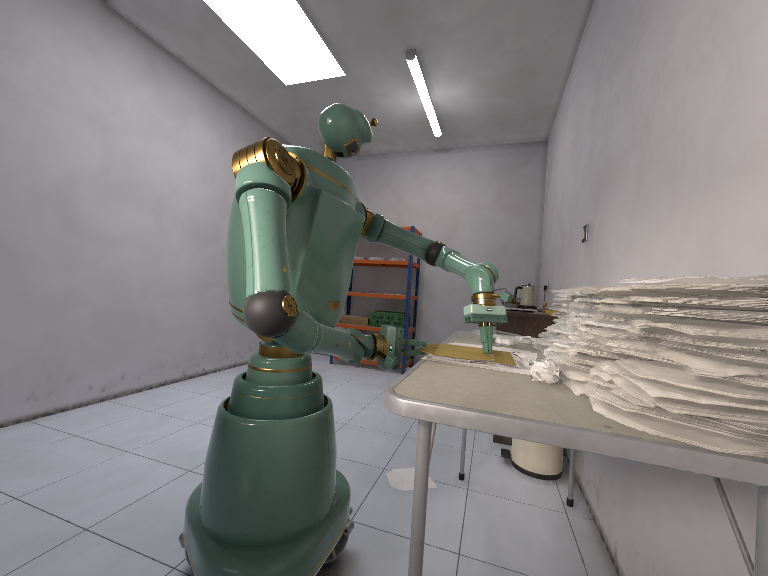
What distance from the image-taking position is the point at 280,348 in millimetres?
888

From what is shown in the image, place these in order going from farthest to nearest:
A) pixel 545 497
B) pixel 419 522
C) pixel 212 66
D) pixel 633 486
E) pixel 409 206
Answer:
1. pixel 409 206
2. pixel 212 66
3. pixel 545 497
4. pixel 633 486
5. pixel 419 522

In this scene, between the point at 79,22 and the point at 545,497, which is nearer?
the point at 545,497

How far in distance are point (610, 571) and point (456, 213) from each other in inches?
127.97

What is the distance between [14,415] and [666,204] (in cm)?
310.7

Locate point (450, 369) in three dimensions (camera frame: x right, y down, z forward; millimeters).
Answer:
(153, 188, 757)

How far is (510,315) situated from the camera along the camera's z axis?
6.533ft

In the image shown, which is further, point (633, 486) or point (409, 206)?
point (409, 206)

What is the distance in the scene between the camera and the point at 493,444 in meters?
1.969

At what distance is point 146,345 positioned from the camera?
2485 mm

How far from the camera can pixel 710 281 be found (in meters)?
0.524

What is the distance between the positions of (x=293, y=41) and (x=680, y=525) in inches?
120.29

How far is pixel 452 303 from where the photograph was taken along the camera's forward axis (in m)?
3.770

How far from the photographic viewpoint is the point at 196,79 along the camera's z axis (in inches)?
108.32

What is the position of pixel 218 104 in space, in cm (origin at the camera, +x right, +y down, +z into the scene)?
(-149.9, -166.3, 297.5)

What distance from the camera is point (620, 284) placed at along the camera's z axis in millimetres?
1200

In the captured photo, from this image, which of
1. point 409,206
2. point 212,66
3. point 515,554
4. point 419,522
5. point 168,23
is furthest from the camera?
point 409,206

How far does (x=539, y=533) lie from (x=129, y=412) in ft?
7.741

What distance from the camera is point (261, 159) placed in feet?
2.083

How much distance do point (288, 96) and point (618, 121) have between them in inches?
106.56

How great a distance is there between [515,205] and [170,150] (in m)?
3.276

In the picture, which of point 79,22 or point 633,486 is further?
point 79,22

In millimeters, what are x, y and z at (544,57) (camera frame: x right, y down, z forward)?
(1136, -1631, 2324)
